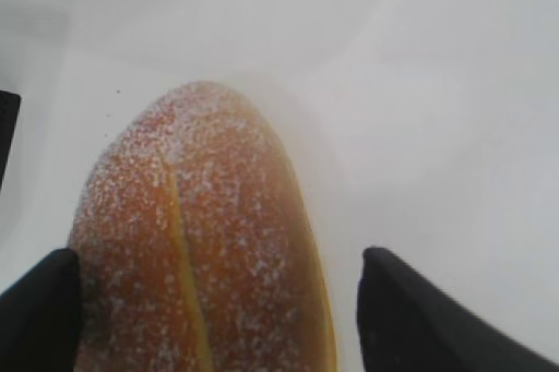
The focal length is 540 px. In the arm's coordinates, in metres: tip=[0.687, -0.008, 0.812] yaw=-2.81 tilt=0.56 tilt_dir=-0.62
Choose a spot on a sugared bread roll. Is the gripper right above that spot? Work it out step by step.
Sugared bread roll: at (200, 284)
Going straight down, the gripper lands at: (220, 287)
Error right in the image ≈ 0.000 m
Error up in the image ≈ 0.003 m
Image right, in the arm's axes = (cos(yaw), sin(yaw)) = (cos(-2.81), sin(-2.81)) = (-0.946, -0.326)
Image up, in the arm's axes = (-sin(yaw), cos(yaw)) = (0.326, -0.946)
Move = error right * image right + error up * image up = 0.000 * (-0.946, -0.326) + 0.003 * (0.326, -0.946) = (0.001, -0.003) m
Goal = tip + move = (0.687, -0.008) + (0.001, -0.003) = (0.688, -0.011) m
Distance to move = sqrt(0.001^2 + (-0.003)^2) = 0.003 m
Lined up (within 0.02 m)? 0.003 < 0.02, so yes
